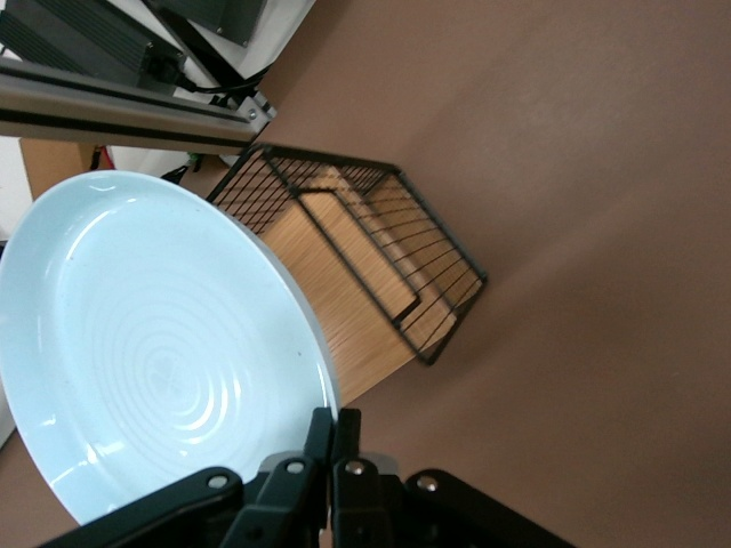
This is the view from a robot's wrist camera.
Query: please estimate depth for the point at (327, 425)
In inches, please. Format: JSON
Result: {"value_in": 5.7}
Query: At which pixel can you see a plate, and how far away, in inches? Format: JSON
Result: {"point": [150, 354], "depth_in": 8.1}
